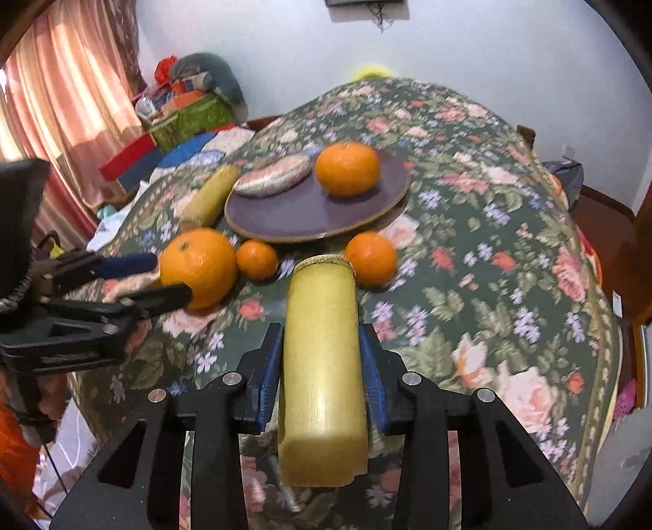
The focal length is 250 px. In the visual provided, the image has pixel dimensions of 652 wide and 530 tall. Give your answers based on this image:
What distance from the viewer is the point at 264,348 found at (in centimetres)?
9.7

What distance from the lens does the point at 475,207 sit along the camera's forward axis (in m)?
0.210

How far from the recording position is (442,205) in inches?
8.44

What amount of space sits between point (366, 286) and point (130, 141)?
6.182 ft

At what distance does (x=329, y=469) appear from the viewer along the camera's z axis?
0.228 feet

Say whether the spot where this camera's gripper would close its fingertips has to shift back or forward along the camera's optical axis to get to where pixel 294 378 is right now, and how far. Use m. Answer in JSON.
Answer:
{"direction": "back", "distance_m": 0.037}

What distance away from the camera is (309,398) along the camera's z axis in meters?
0.085

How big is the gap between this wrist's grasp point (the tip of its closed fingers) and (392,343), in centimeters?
4.7

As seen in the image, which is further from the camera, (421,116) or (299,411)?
(421,116)

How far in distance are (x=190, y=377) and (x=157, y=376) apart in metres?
0.034

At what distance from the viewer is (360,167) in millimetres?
214

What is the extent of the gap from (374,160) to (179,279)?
0.198 metres

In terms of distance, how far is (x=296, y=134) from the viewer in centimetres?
44.9

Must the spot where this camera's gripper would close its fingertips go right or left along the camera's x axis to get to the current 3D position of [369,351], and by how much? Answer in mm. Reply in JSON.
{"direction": "right", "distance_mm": 19}

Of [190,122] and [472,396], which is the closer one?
[472,396]

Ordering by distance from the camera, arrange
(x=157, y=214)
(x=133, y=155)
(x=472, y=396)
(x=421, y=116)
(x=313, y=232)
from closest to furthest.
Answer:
(x=472, y=396) → (x=313, y=232) → (x=157, y=214) → (x=421, y=116) → (x=133, y=155)

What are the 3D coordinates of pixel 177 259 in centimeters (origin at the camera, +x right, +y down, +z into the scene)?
(-10.5, -0.8, 16.8)

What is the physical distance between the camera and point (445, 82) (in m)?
0.935

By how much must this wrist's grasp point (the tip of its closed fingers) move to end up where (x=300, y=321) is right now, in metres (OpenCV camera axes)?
(-0.009, -0.014, -0.021)

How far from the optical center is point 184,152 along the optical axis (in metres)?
0.876

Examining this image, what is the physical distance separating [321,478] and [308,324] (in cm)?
6.4

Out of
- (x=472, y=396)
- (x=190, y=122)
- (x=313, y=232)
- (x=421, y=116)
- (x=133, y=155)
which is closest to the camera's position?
(x=472, y=396)

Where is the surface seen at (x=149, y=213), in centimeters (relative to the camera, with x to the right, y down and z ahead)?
(-28.3, -9.6, 34.6)

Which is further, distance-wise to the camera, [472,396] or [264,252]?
[264,252]

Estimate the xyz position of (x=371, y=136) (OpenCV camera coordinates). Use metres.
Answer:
(0.086, -0.219, 0.366)

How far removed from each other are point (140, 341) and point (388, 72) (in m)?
1.506

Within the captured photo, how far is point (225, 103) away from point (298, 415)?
188.6 cm
